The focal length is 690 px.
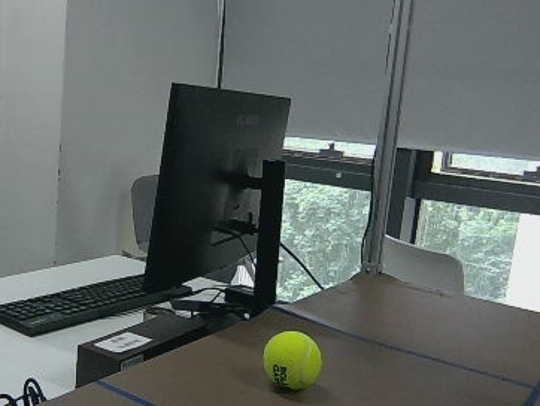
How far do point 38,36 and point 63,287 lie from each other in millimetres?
1171

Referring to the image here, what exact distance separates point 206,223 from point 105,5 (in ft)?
5.047

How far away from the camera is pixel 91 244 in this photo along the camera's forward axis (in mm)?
2496

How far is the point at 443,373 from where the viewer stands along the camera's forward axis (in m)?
0.928

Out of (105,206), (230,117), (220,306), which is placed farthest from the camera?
(105,206)

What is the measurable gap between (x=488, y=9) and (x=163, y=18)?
119.2 centimetres

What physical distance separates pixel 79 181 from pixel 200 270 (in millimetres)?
1373

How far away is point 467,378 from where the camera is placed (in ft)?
3.038

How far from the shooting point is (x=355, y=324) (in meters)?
1.094

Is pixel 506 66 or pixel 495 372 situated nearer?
pixel 495 372

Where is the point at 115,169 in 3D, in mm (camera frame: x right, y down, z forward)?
(-580, -127, 2566)

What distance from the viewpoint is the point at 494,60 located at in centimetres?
258.1

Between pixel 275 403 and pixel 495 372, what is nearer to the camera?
pixel 275 403

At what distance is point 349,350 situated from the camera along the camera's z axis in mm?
976

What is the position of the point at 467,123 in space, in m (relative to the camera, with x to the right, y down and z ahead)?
(0.714, -0.289, 2.638)

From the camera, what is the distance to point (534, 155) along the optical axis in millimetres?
2550

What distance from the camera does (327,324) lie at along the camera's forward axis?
107.7cm

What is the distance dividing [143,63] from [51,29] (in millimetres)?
451

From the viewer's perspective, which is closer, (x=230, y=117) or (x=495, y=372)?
(x=495, y=372)

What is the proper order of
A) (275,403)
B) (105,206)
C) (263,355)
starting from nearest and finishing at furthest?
(275,403), (263,355), (105,206)

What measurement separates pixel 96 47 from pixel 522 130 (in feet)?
5.011

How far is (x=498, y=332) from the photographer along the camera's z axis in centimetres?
114.5

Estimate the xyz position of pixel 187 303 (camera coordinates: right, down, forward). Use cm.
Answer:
(-15.5, 18.9, 128.4)
